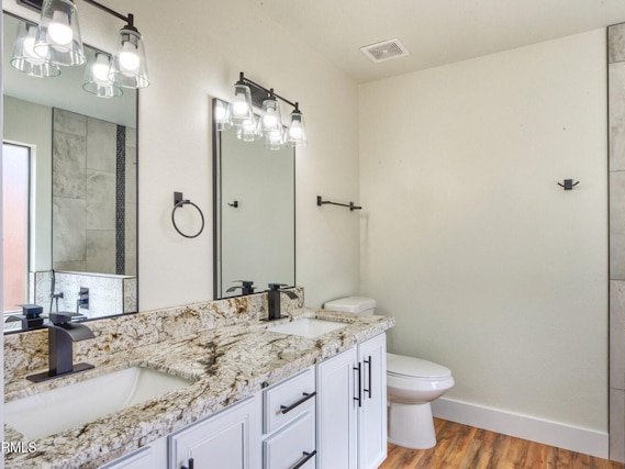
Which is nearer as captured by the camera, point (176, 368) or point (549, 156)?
point (176, 368)

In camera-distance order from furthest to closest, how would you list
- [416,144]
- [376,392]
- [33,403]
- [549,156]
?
[416,144] > [549,156] > [376,392] > [33,403]

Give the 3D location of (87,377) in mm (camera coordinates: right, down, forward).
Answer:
(-668, 423, 1105)

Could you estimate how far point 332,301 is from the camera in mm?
2670

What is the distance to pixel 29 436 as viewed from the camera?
950 millimetres

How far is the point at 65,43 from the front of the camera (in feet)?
3.70

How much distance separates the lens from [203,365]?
3.91 feet

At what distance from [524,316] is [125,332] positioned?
7.82 feet

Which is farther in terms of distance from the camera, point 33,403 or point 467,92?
point 467,92

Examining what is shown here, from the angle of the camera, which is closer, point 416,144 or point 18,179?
point 18,179

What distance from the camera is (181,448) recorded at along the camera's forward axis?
0.92 meters

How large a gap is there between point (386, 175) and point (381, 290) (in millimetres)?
922

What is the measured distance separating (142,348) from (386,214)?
6.94ft

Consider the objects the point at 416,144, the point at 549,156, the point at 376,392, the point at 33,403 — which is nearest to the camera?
the point at 33,403

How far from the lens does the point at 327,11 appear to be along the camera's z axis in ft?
6.89

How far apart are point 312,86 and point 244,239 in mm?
1235

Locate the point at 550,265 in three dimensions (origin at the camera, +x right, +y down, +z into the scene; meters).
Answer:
(1.53, 0.20, 2.43)

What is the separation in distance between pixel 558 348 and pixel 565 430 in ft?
1.63

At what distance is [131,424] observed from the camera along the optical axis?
2.66 ft

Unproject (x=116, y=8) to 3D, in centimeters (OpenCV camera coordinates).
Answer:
(-72, -83, 137)

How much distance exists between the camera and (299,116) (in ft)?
7.16

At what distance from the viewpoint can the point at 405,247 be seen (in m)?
2.91

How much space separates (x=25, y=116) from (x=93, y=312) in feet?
2.19
